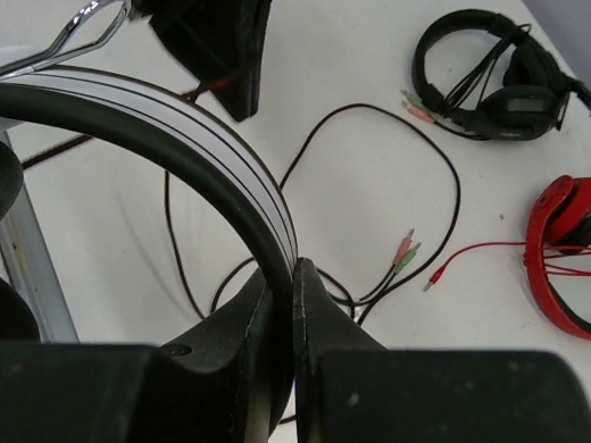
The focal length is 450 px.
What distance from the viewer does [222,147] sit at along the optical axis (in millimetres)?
111

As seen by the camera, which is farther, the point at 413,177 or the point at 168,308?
the point at 413,177

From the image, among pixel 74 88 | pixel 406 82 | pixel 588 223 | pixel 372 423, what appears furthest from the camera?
pixel 406 82

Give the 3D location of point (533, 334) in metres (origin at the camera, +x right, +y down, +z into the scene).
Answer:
(0.266, 0.126, 0.487)

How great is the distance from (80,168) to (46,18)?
0.208 metres

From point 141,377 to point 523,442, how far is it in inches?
1.09

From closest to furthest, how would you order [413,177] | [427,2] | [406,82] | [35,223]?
[35,223], [413,177], [406,82], [427,2]

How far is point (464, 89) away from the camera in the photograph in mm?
556

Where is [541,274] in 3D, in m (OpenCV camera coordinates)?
(0.262, 0.056, 0.464)

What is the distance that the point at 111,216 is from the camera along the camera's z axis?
1.583 feet

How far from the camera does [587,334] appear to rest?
45.7 cm

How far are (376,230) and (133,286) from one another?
0.885 ft

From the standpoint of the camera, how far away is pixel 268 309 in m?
0.100

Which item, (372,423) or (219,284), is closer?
(372,423)

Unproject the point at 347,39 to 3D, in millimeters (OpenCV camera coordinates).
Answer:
(68, -239, 579)

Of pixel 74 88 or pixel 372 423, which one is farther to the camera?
pixel 74 88

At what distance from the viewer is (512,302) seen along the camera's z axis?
19.48 inches

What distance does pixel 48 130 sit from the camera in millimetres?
505

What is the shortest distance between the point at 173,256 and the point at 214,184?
1.295ft

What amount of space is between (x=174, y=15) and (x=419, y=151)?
35.3 centimetres

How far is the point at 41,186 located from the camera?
19.07 inches

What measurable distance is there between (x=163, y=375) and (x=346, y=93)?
551mm

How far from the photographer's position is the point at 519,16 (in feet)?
2.030
